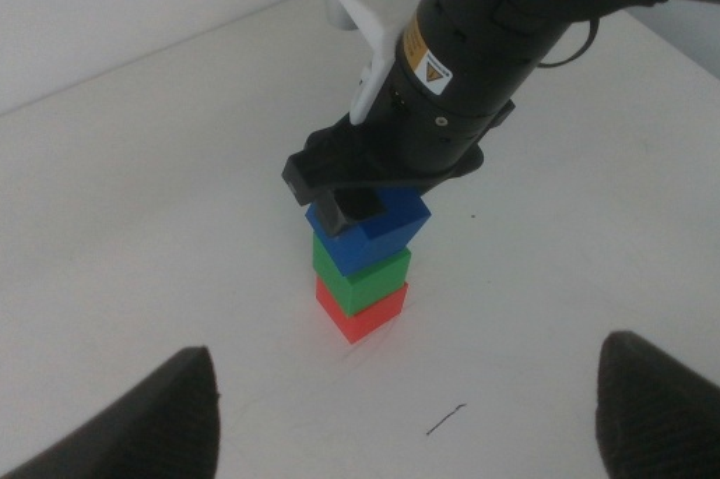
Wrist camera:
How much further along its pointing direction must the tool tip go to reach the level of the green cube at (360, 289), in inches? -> 11.4 in
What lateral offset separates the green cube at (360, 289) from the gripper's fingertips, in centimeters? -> 2.6 cm left
